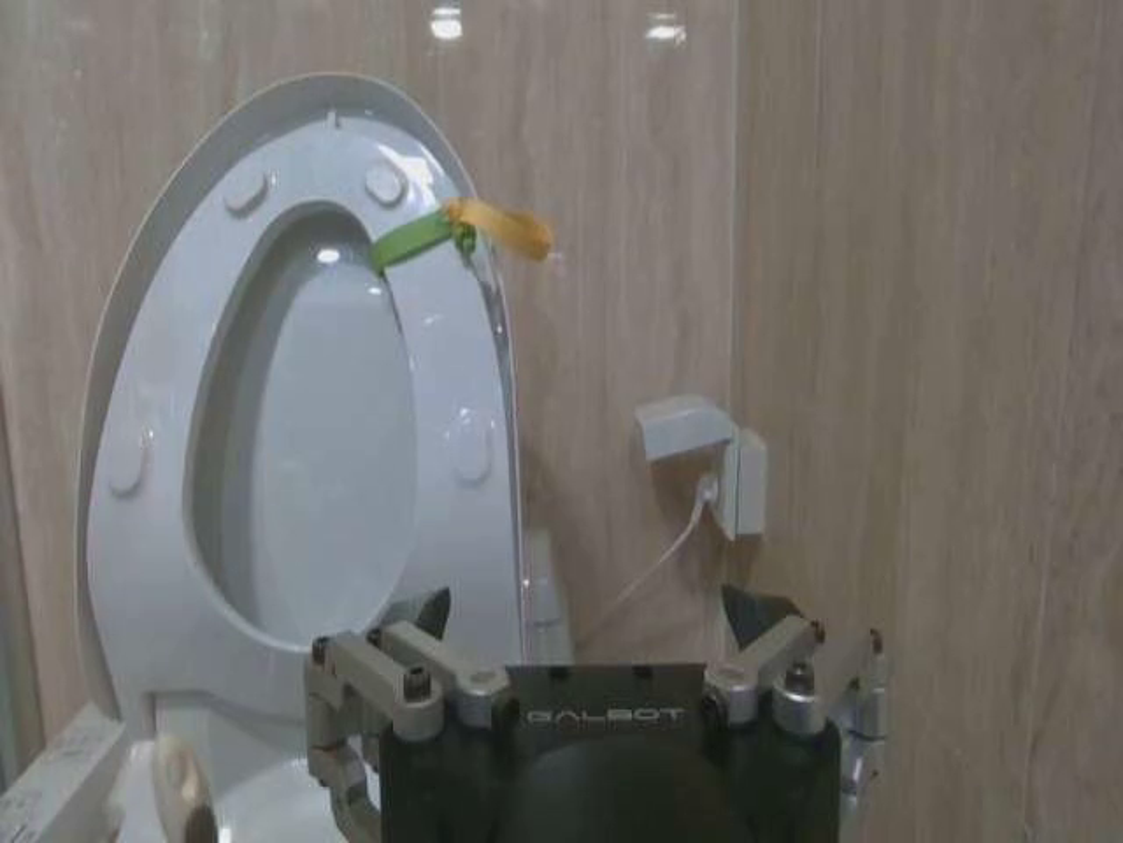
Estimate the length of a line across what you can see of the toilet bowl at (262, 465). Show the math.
Physical size ≈ 38.6 cm
Endpoints: (80, 492), (514, 430)
Size in the image = √((514 − 80)² + (492 − 430)²) = 438 px
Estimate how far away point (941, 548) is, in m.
0.396
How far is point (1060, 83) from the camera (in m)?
0.309
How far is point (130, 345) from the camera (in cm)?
51.4
